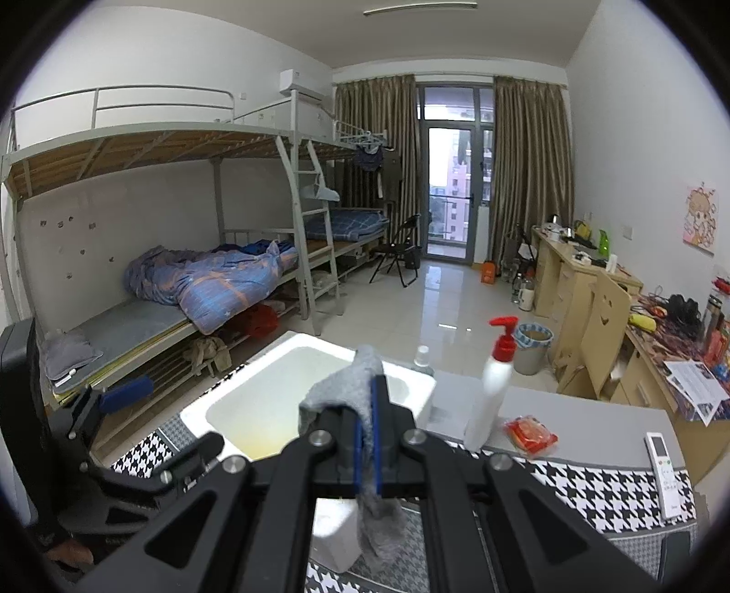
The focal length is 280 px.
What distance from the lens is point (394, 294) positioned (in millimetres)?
2726

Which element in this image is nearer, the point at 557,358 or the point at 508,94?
the point at 557,358

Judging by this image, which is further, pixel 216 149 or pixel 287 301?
pixel 287 301

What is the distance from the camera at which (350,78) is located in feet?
9.919

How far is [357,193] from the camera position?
369.9cm

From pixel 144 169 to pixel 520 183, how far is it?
3.822m

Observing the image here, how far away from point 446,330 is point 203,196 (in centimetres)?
235.0

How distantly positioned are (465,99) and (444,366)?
3.419 meters

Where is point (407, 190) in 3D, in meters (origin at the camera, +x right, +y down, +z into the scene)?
(0.565, -1.577, 3.419)

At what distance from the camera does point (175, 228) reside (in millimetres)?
1839

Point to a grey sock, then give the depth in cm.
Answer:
[361,388], 10.4 cm

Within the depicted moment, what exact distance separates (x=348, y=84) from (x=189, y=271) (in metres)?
3.582

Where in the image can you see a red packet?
[529, 434]

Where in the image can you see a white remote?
(662,470)

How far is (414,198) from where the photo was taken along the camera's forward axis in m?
3.442

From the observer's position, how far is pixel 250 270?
1459 mm

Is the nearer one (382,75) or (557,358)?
(557,358)

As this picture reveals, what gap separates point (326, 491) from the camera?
2.63 inches

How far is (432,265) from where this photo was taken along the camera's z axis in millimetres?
3594

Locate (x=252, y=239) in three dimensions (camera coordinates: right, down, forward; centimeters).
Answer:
(-104.1, -65.9, 239.4)
